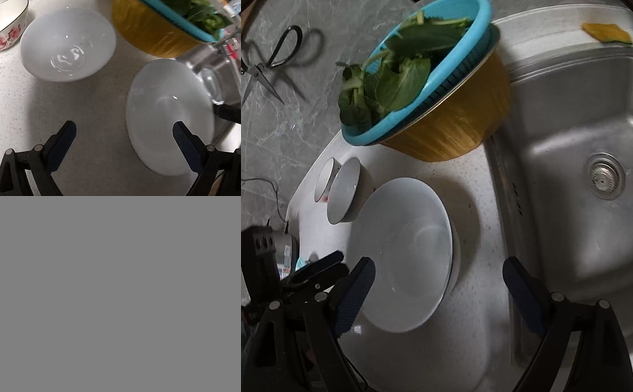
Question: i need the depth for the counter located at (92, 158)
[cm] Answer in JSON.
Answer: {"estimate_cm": 13.1}

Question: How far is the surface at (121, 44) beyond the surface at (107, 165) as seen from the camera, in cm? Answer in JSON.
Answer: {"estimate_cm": 6.4}

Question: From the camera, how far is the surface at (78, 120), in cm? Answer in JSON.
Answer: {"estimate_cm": 14.4}

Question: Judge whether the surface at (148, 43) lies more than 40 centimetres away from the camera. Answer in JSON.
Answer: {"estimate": false}

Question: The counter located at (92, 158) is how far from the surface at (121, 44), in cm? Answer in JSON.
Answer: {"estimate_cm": 18.1}

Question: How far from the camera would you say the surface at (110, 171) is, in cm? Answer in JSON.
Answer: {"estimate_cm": 13.0}

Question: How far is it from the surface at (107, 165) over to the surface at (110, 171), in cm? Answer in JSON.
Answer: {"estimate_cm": 0.9}

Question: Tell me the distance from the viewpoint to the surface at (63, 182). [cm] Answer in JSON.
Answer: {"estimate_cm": 11.0}

